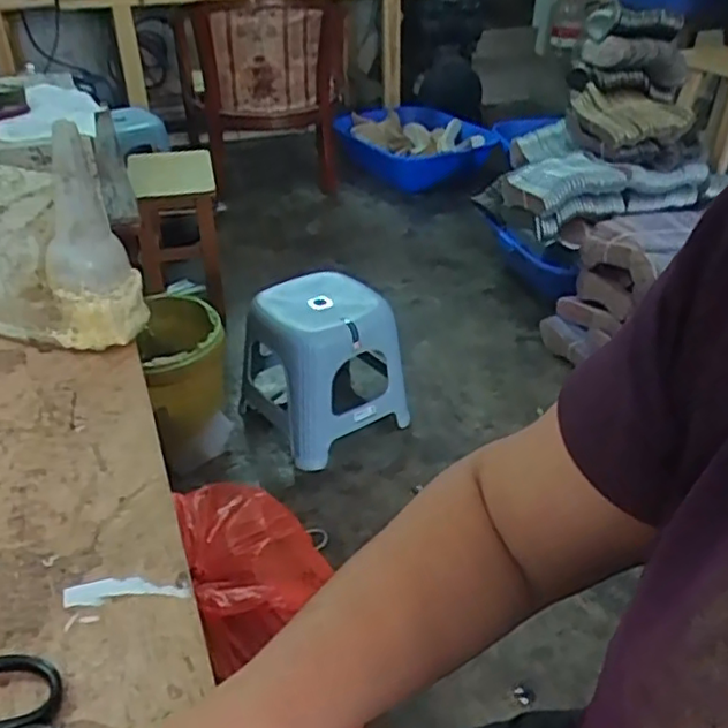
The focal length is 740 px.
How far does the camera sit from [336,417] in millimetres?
1557

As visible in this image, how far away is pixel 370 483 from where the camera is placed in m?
1.51

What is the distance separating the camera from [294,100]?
2709mm

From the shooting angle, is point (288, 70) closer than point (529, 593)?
No

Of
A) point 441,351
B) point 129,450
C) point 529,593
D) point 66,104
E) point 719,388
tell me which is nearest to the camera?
point 719,388

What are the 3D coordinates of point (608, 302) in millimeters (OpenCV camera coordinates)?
(604, -152, 1825)

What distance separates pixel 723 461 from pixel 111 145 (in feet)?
7.01

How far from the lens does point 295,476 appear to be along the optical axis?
5.132 feet

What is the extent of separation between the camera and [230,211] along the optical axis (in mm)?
2541

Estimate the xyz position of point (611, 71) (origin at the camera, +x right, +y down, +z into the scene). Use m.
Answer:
(0.662, -0.782, 1.983)

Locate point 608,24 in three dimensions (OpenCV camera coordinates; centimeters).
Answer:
(66.5, -92.2, 201.1)

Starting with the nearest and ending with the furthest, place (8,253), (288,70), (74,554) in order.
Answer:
(74,554), (8,253), (288,70)

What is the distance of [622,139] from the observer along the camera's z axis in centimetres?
195.6

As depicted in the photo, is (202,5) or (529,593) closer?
(529,593)

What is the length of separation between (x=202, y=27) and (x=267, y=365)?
1427 millimetres

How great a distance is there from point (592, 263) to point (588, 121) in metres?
0.43

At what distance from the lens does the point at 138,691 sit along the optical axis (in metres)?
0.39

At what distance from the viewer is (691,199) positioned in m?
1.97

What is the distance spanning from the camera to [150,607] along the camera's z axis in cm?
43.5

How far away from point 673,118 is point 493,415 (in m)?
0.93

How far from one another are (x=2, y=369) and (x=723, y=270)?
579mm

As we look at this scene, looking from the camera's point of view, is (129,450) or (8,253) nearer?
(129,450)

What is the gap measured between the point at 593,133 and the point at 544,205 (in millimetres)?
266
